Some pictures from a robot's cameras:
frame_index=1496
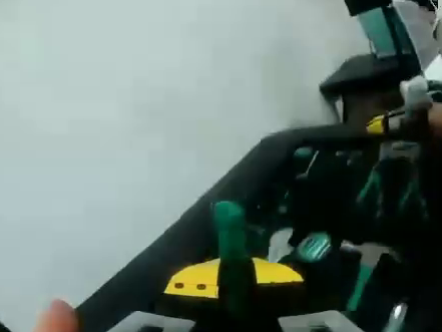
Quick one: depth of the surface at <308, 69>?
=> Approximately 111.8 centimeters.
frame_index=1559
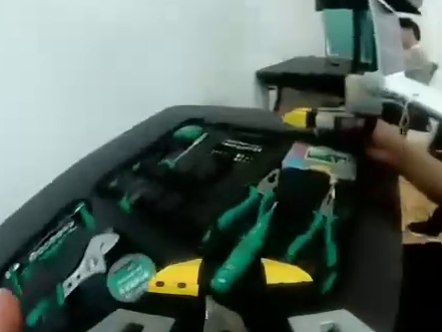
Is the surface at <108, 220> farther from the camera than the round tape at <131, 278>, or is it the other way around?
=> The surface at <108, 220>.
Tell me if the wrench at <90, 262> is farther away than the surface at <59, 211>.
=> No.
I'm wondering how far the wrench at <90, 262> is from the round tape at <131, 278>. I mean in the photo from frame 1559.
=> Approximately 6.1 centimeters.
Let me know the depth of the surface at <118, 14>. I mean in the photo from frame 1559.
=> Approximately 45.3 centimeters.
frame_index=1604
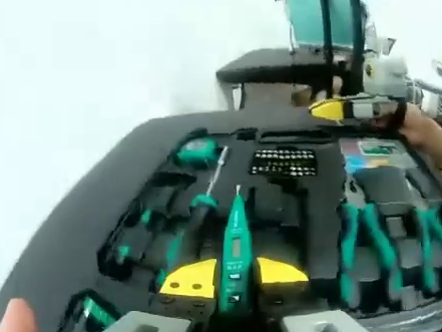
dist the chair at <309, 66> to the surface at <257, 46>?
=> Approximately 116.3 centimeters.
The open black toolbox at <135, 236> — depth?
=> Approximately 20.5 centimeters.
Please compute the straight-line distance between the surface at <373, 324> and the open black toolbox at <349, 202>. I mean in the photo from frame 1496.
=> Approximately 21.7 centimeters.
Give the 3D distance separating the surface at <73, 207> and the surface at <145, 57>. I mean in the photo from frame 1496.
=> Approximately 45.8 centimeters.
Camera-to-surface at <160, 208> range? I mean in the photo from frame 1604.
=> Approximately 23.5 centimeters.
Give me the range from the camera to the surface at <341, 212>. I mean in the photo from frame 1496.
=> Approximately 30.2 centimeters.
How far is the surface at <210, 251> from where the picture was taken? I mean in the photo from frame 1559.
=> Approximately 19.4 centimeters.
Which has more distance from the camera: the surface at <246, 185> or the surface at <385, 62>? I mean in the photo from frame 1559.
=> The surface at <385, 62>.
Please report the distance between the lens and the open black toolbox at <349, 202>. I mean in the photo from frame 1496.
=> Approximately 31.1 centimeters.
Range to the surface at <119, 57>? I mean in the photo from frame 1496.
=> Approximately 49.7 centimeters.
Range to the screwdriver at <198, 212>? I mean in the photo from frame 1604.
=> Approximately 21.4 centimeters.
